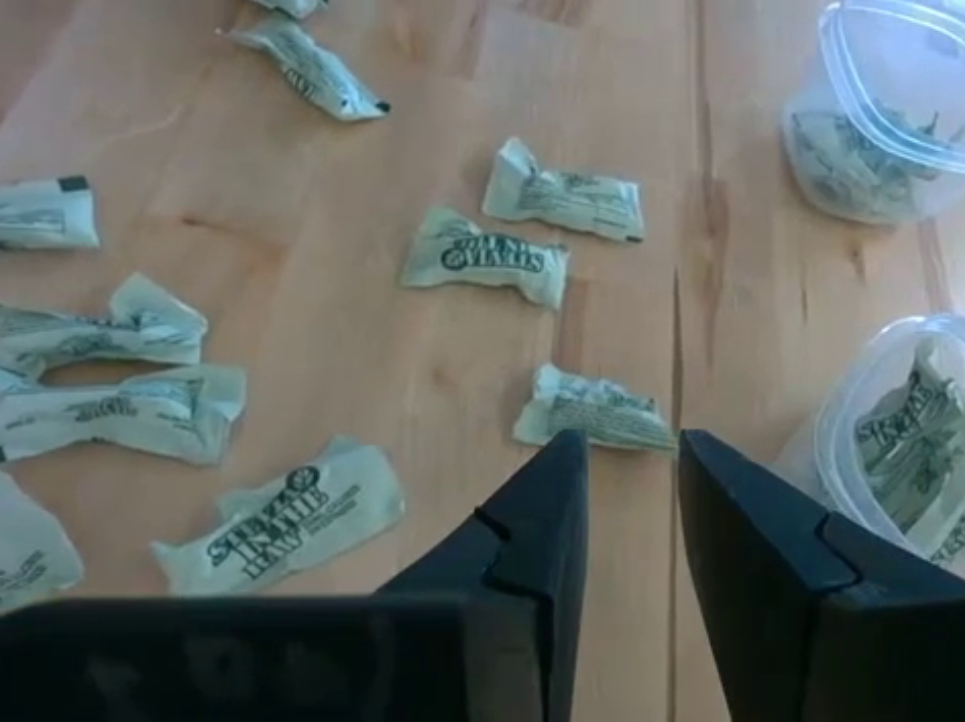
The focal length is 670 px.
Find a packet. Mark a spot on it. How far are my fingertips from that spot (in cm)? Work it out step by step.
Where the fingertips would meet: at (648, 465), depth ≈ 10.9 cm
Packet: at (581, 202), depth ≈ 24.0 cm
Ahead = object depth - fingertip depth = 24.0 - 10.9 = 13.1 cm
Right of the fingertips ≈ -1.2 cm
Down from the fingertips ≈ -7.2 cm
Total distance = sqrt(ahead^2 + right^2 + down^2) = sqrt(13.1^2 + (-1.2)^2 + (-7.2)^2) = 15.0 cm
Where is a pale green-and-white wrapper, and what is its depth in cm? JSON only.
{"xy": [151, 328], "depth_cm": 17.4}
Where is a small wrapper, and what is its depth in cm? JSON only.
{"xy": [165, 413], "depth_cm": 16.8}
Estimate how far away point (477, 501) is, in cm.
19.2
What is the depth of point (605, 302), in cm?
23.5
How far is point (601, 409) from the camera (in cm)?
20.4
